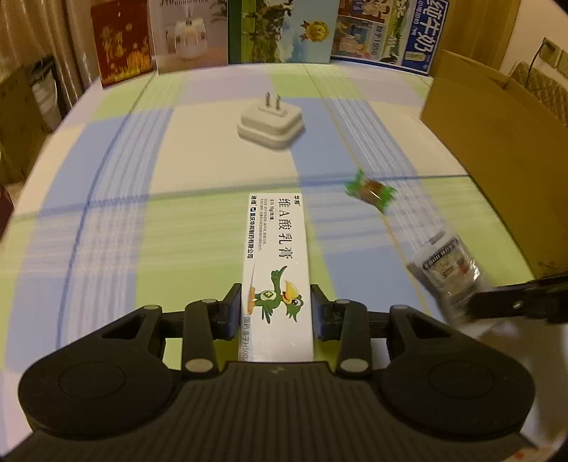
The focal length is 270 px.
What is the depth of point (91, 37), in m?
0.816
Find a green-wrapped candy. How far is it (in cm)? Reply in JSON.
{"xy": [371, 192], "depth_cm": 23.6}
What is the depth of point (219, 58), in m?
0.403
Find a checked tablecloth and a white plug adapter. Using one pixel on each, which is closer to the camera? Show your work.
Checked tablecloth: pixel (124, 213), depth: about 21.6 cm
White plug adapter: pixel (271, 122), depth: about 26.0 cm
Depths: 21.6 < 26.0
Answer: checked tablecloth
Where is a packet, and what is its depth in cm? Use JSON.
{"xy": [447, 267], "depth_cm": 17.4}
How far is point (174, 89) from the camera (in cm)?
35.9
